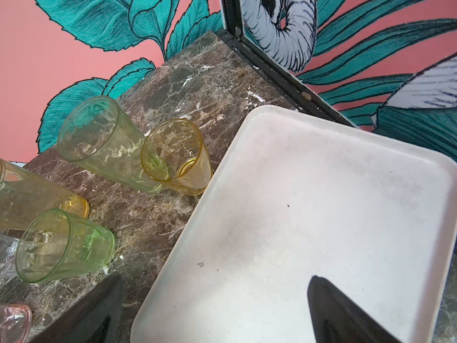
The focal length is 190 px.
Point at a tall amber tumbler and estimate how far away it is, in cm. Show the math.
Position in the image: (0, 195)
Edges: (16, 229), (20, 167)
Size in the image = sqrt((20 - 16)**2 + (229 - 167)**2) = 62 px
Actual size ~ 8.0 cm
Depth = focal length * actual size / size in the image = 190 * 8.0 / 62 = 24.5 cm
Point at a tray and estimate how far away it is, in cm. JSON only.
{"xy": [325, 199], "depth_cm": 25.4}
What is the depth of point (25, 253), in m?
0.251
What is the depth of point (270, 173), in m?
0.287
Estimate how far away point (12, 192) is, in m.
0.240
